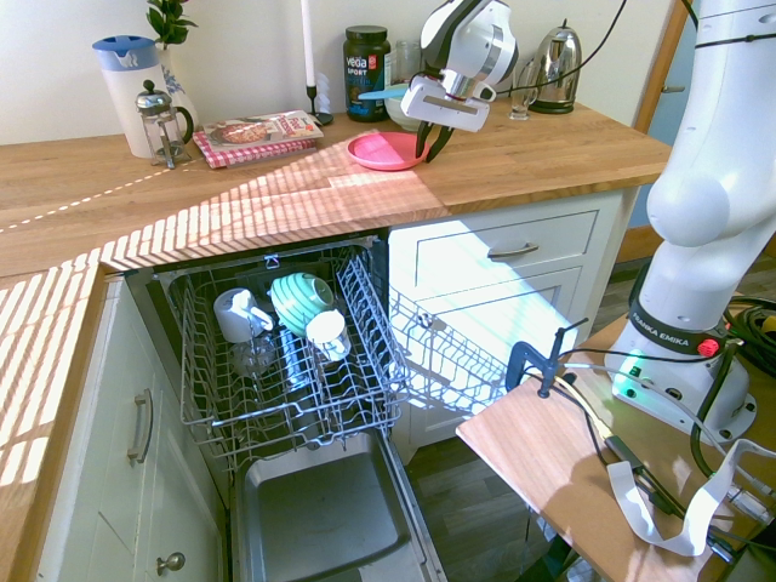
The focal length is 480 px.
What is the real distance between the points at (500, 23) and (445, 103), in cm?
19.3
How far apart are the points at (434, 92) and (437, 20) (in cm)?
17.8
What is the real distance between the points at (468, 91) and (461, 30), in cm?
18.1
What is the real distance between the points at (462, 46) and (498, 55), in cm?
7.0
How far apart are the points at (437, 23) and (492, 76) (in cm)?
14.0
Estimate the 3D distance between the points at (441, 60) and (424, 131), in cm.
21.5
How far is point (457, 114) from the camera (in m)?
1.038
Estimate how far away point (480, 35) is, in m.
0.830
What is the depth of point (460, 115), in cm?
104.2
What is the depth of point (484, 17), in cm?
88.5
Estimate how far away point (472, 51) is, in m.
0.836
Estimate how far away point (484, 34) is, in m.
0.832
